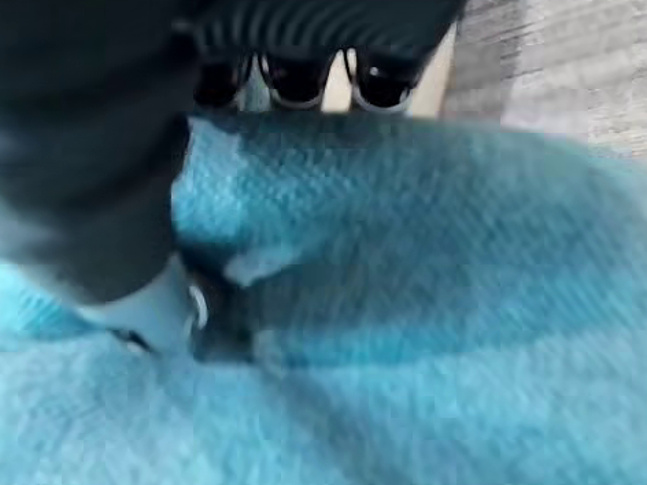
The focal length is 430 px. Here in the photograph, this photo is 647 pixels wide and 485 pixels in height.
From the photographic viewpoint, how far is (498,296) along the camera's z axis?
106 millimetres

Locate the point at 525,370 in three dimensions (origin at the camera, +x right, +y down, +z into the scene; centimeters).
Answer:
(4.3, 2.8, 10.1)

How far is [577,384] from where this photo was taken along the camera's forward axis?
9.9 centimetres

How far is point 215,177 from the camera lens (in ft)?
0.35

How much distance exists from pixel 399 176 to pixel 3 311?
0.347 ft

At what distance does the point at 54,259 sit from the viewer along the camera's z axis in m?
0.07

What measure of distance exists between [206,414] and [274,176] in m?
0.06

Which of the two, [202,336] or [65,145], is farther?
[202,336]

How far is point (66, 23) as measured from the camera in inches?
1.80

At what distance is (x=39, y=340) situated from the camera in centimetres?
10.2

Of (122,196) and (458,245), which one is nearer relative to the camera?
(122,196)

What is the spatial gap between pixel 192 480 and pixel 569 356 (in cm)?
8.5

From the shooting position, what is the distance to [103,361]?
102 mm

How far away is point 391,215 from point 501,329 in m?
0.04

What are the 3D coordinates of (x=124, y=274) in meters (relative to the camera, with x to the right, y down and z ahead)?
(-0.041, 0.007, 0.084)

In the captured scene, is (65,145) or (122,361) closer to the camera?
(65,145)

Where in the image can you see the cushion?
[391, 367]

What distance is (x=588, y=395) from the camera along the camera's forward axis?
3.83 inches
